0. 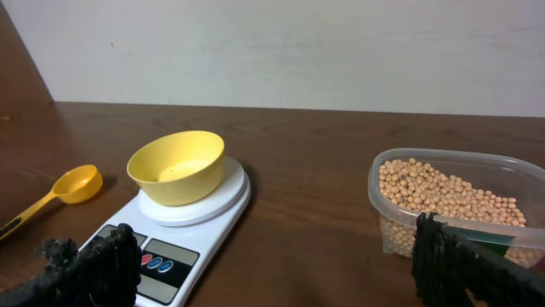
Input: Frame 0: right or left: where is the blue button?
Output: Left
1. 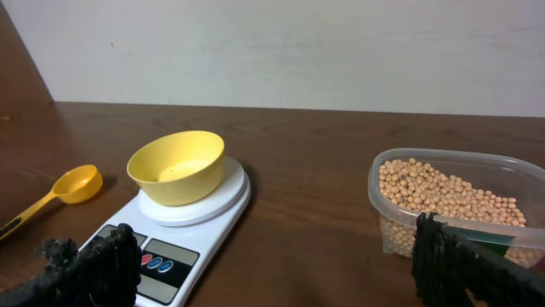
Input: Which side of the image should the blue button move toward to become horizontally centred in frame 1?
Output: Right
